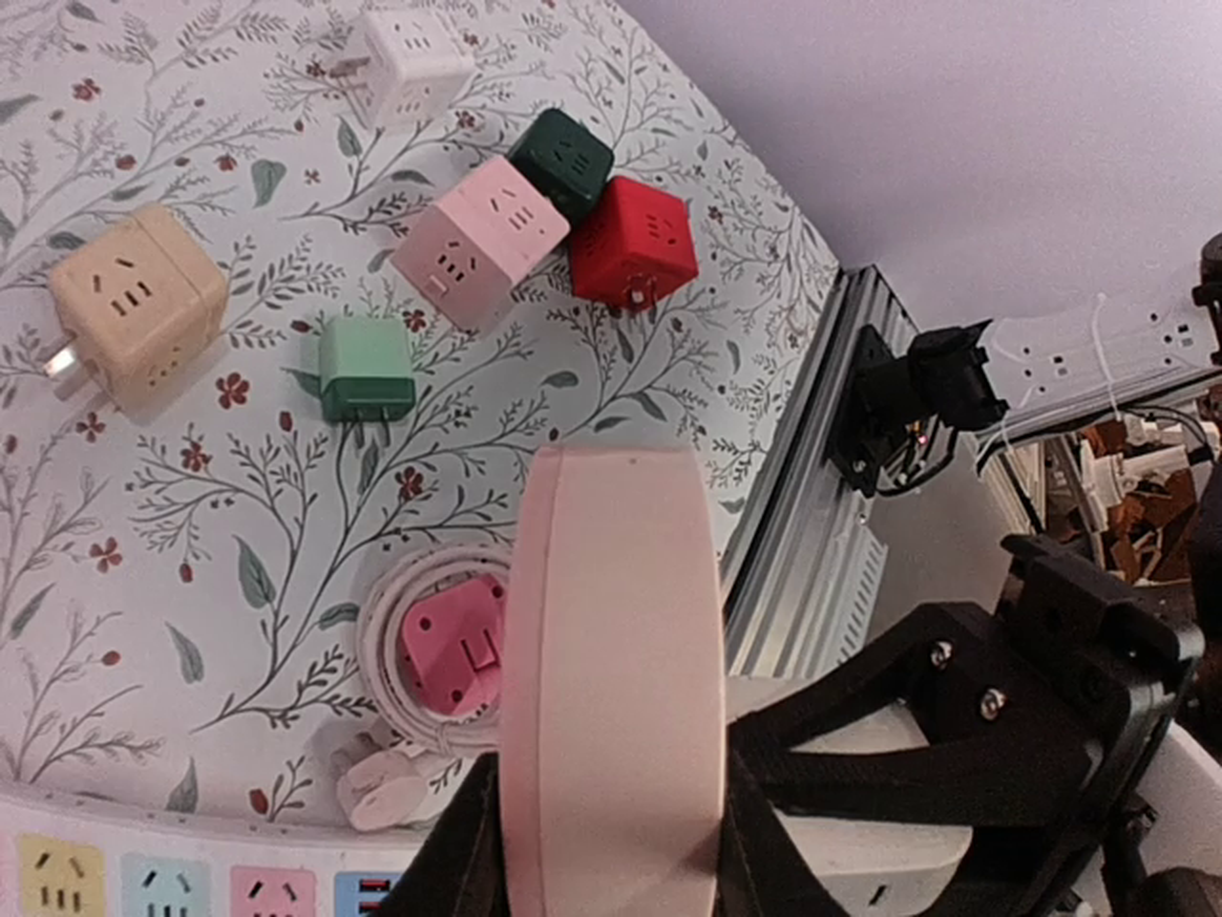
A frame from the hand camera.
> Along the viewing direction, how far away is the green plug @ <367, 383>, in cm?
approximately 27.8 cm
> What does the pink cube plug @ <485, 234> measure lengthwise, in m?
approximately 0.082 m
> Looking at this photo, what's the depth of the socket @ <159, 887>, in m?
approximately 0.161 m
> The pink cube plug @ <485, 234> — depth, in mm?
approximately 299 mm
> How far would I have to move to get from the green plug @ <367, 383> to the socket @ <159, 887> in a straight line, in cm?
approximately 22.9 cm
